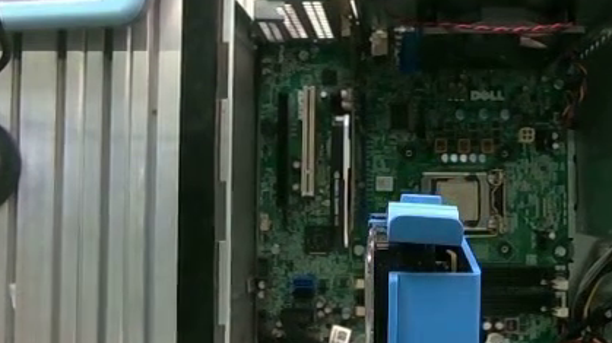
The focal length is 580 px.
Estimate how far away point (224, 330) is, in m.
0.305
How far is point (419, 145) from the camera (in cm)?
45.6
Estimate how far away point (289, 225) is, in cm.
45.4
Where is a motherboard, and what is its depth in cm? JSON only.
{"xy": [379, 123], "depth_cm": 45.8}
